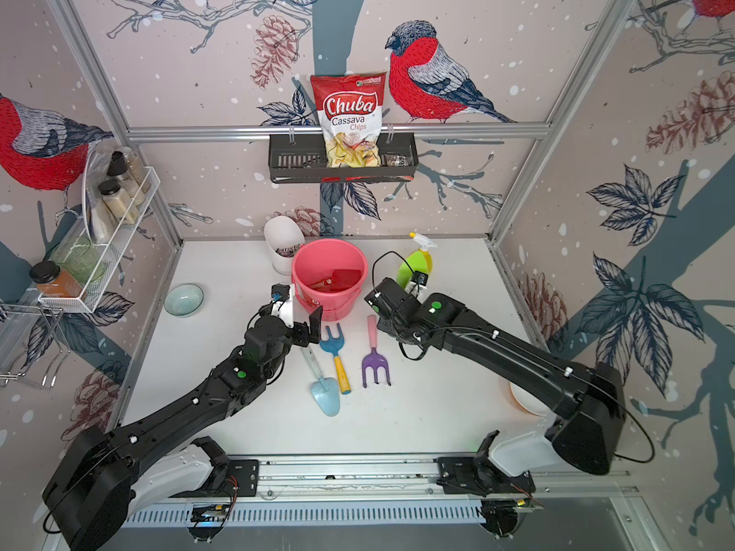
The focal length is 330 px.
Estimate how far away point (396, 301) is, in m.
0.597
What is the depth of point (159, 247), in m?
1.176
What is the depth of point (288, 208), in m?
1.192
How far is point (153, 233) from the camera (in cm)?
114.4
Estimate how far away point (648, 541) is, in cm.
68.5
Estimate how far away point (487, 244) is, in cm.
122.1
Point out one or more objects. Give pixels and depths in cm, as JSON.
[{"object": "Chuba cassava chips bag", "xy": [350, 109], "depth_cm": 81.8}, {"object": "horizontal aluminium bar", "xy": [465, 132], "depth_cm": 98.4}, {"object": "orange sauce jar", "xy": [62, 284], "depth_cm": 62.3}]
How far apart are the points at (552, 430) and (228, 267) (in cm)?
95.9
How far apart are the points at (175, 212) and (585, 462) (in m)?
1.233
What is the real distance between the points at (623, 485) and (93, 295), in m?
1.221
